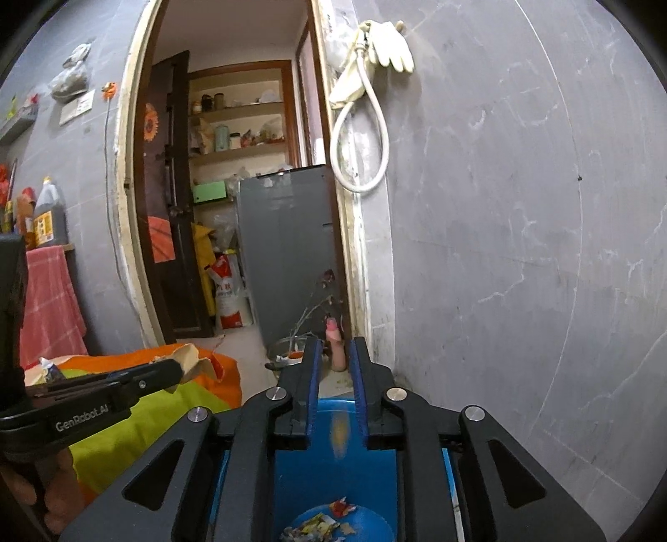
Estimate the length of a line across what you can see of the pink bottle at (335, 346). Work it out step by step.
True span ≈ 23.4 cm
Edges: (330, 317), (340, 371)
Apparent span = √((340 − 330)² + (371 − 317)²) = 55 px
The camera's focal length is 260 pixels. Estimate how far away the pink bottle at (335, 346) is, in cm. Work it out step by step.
Depth = focal length × true span / apparent span = 260 × 23.4 / 55 = 110.6 cm
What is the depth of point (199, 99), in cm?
153.7
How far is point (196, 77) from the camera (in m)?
1.377
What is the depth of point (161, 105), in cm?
109.0
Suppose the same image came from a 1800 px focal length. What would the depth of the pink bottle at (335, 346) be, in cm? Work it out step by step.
Depth = focal length × true span / apparent span = 1800 × 23.4 / 55 = 765.8 cm
